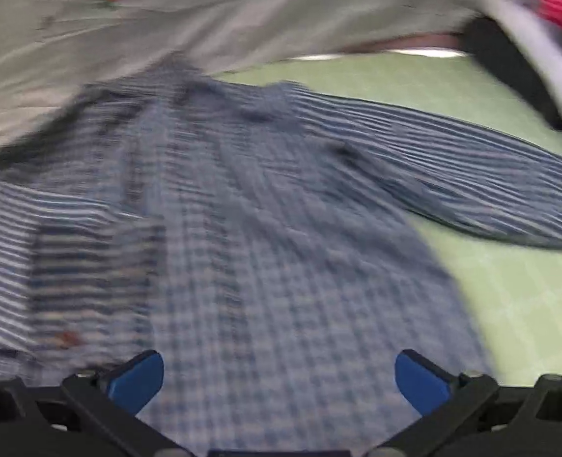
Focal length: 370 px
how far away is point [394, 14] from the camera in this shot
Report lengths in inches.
19.5 in
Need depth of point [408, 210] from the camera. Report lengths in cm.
27.9 cm
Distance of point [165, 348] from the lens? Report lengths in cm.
21.3 cm
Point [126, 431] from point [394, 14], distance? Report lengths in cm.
61.9 cm
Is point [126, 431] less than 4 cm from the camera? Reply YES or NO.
NO
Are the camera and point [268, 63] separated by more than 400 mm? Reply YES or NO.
YES
